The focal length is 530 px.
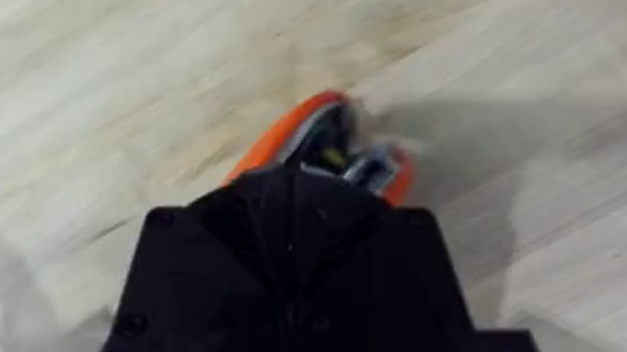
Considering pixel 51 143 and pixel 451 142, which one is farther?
pixel 51 143

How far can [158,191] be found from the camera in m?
0.35

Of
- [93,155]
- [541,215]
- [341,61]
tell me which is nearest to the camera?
[541,215]

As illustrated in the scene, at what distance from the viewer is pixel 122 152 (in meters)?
0.36

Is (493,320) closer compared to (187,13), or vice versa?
(493,320)

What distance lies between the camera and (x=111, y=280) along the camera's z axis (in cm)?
35.2

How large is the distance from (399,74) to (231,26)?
117 millimetres

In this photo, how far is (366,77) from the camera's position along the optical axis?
333 mm

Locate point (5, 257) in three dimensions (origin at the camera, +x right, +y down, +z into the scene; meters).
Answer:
(-0.218, 0.058, 0.367)

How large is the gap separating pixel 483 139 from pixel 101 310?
0.27 meters

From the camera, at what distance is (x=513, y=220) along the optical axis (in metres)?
0.31

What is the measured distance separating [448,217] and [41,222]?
27.4cm

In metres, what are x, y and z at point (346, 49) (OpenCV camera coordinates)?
(0.021, -0.081, 0.336)

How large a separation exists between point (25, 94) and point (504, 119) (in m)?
0.33

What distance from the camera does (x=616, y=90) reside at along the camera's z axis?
30.9 cm

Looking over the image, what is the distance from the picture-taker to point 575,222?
0.31 meters

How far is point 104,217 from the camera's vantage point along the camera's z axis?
0.36 meters

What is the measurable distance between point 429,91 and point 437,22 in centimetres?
4.4

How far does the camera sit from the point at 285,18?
1.130 feet

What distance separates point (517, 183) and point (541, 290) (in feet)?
0.20

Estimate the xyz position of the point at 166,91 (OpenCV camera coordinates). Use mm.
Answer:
(-101, -58, 355)

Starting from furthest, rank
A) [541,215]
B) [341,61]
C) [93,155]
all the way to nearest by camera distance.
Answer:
1. [93,155]
2. [341,61]
3. [541,215]

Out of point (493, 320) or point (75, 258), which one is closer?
point (493, 320)
